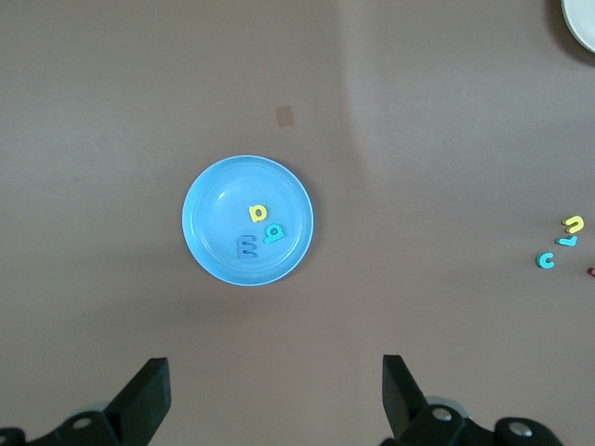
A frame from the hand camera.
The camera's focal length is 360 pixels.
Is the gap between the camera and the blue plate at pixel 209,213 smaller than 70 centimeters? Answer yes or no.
yes
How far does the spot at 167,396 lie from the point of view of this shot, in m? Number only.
0.152
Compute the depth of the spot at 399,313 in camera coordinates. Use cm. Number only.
58.1
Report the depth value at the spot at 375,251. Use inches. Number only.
22.3
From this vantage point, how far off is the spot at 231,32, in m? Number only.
0.526
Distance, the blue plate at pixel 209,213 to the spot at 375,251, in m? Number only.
0.265
